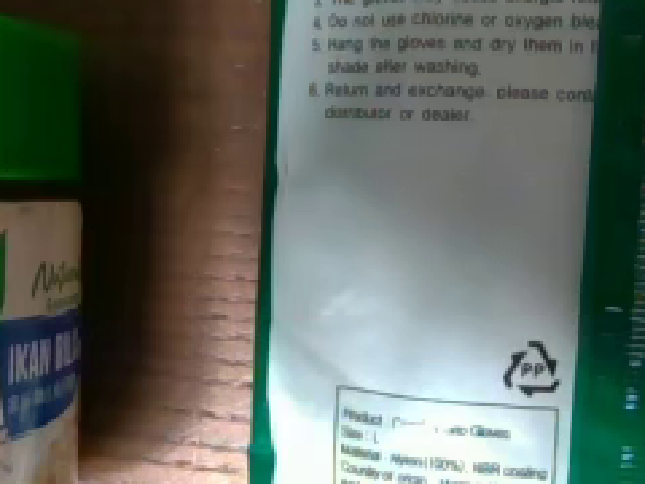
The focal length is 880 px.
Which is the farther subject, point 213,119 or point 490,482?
point 213,119

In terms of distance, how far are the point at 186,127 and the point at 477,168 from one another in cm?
5.5

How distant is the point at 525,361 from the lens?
0.422 feet

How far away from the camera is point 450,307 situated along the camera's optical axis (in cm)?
13.1

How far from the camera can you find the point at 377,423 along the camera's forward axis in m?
0.135

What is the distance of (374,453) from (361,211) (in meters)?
0.038

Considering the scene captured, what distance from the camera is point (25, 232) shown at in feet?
0.403

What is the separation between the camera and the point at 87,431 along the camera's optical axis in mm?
166

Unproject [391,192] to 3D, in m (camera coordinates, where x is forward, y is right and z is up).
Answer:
(0.133, 0.011, 0.008)

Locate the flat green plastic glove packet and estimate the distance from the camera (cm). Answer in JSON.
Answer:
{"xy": [576, 159], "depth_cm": 12.5}

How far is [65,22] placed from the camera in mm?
161

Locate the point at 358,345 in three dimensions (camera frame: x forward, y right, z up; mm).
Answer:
(136, 6, -16)

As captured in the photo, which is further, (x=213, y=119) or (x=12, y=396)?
(x=213, y=119)

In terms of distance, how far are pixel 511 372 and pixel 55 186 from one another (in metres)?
0.073

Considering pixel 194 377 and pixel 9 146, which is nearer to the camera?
pixel 9 146

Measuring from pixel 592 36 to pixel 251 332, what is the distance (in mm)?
76

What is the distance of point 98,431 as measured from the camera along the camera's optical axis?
0.165 metres

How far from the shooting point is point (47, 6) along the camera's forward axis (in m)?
0.162
